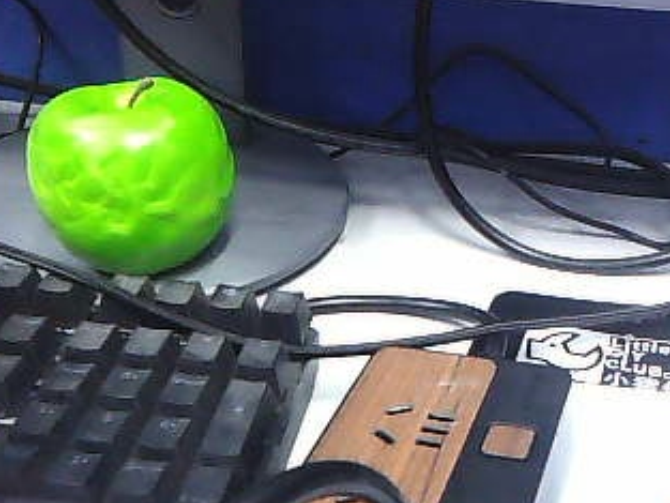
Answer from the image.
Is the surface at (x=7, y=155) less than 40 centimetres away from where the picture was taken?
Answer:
No.
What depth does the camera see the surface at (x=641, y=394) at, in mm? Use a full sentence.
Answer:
In this image, the depth of the surface at (x=641, y=394) is roughly 360 millimetres.
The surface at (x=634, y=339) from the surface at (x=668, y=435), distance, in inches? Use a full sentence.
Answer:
The distance separating the surface at (x=634, y=339) and the surface at (x=668, y=435) is roughly 2.3 inches.
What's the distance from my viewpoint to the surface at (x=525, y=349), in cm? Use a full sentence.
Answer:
In camera coordinates, the surface at (x=525, y=349) has a depth of 38.7 centimetres.
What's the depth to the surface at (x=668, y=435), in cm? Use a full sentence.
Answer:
The surface at (x=668, y=435) lies at roughly 33.6 centimetres from the camera.
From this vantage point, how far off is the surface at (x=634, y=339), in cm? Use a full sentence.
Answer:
The surface at (x=634, y=339) sits 38.8 centimetres from the camera.
